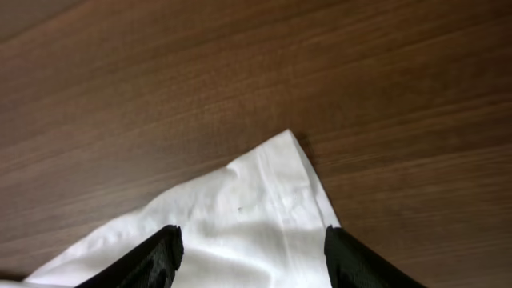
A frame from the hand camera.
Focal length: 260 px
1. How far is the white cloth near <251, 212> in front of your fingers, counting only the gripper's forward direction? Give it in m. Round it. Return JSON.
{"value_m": 0.06}
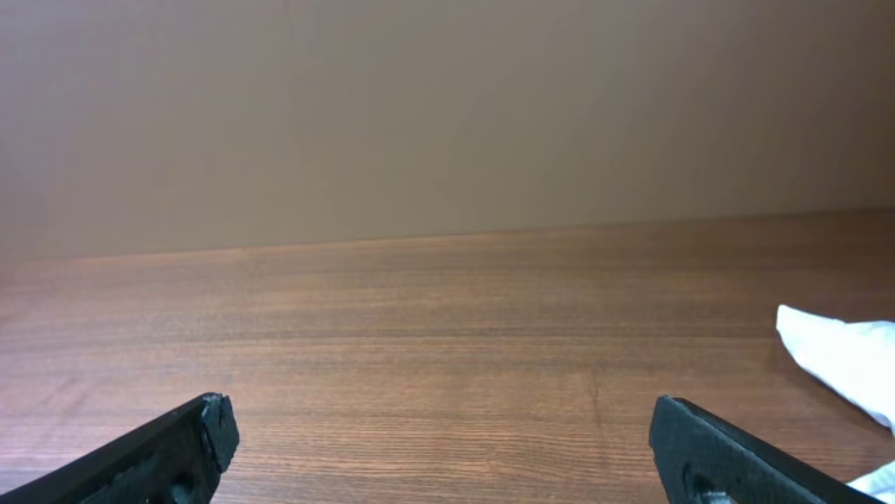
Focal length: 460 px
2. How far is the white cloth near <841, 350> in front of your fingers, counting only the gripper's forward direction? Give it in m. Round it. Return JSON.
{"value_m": 0.19}
